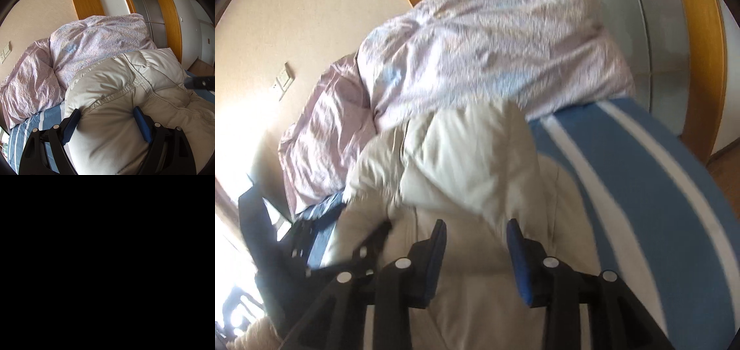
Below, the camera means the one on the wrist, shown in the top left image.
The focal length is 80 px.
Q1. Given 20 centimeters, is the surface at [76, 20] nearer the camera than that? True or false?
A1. false

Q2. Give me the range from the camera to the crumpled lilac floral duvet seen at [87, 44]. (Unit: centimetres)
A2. 31.2

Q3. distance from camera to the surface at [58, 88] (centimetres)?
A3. 30.6

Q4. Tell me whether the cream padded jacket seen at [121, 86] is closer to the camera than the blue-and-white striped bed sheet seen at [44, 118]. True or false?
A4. true

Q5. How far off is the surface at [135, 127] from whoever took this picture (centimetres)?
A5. 9.1

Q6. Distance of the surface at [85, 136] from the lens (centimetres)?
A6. 8.5

